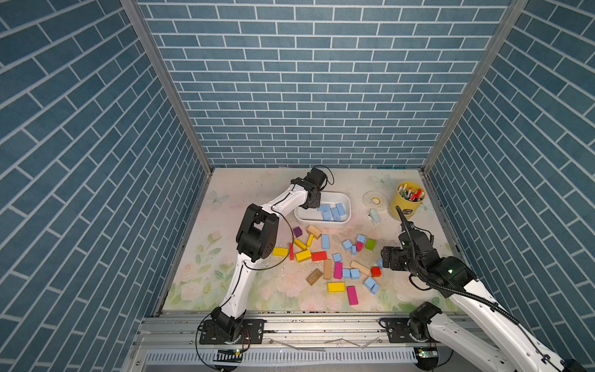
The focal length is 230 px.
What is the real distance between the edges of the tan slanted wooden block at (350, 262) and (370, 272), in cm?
8.4
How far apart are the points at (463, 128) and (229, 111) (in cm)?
102.9
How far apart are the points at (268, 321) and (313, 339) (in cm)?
16.3
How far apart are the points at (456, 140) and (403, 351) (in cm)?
87.2
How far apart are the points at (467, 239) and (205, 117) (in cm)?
125.9
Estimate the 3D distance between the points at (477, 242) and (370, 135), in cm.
63.4
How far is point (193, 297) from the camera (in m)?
0.830
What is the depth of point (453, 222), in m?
1.060
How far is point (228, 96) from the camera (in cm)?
95.3
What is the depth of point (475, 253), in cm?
91.2
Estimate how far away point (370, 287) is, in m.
0.821
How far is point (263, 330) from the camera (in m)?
0.749
